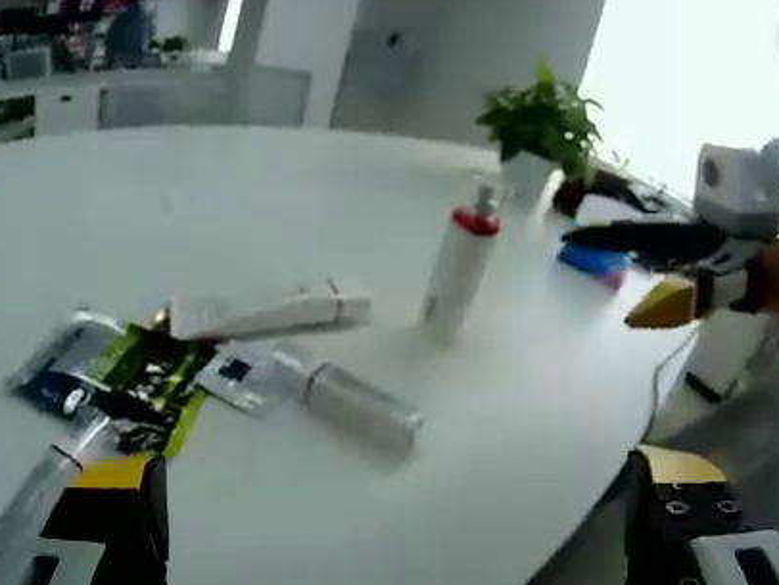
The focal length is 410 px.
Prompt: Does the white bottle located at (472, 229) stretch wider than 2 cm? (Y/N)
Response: Y

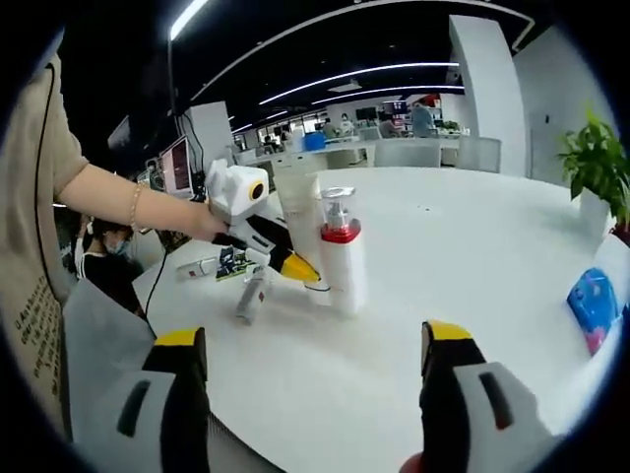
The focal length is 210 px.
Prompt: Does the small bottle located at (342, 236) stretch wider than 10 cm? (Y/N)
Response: N

